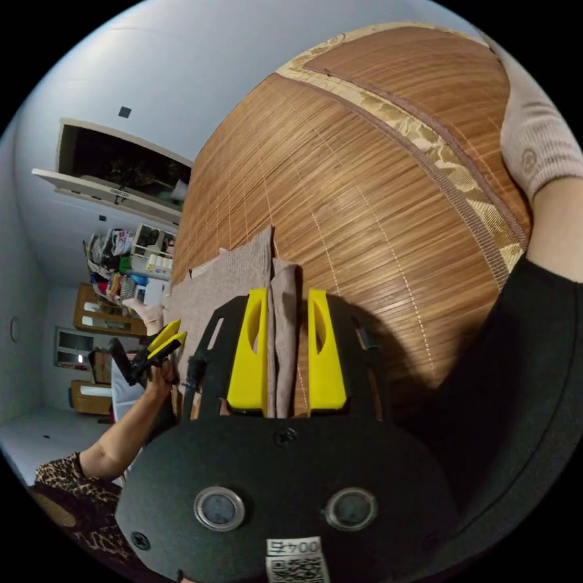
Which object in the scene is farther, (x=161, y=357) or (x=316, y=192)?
(x=161, y=357)

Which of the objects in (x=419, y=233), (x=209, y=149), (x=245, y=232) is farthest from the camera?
(x=209, y=149)

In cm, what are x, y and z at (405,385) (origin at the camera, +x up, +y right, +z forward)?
(-8.9, 11.0, 14.0)

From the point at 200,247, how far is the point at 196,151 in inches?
73.22

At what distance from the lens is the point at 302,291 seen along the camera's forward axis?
240mm

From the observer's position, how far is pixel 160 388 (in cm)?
43.1

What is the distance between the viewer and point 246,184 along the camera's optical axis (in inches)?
16.14

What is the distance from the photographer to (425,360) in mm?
133

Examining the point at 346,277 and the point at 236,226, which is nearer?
the point at 346,277

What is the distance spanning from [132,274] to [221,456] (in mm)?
3356

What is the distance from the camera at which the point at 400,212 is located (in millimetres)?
168

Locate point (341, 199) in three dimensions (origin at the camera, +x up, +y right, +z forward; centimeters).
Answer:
(12.2, 6.6, 22.1)

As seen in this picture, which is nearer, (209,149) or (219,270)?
(219,270)

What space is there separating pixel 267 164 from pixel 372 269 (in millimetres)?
358

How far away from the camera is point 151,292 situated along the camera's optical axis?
240.6cm

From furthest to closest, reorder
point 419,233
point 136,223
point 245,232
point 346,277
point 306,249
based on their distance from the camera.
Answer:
point 136,223 → point 245,232 → point 306,249 → point 346,277 → point 419,233

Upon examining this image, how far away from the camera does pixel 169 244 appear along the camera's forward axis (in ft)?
8.23

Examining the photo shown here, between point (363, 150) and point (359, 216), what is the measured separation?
11.4 cm

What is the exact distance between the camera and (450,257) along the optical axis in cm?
13.0

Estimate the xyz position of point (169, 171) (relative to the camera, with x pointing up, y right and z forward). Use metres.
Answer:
(2.449, -2.446, 2.754)

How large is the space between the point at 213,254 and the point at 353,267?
0.38 meters

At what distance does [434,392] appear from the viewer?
120 millimetres

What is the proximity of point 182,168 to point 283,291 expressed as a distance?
4.21 m
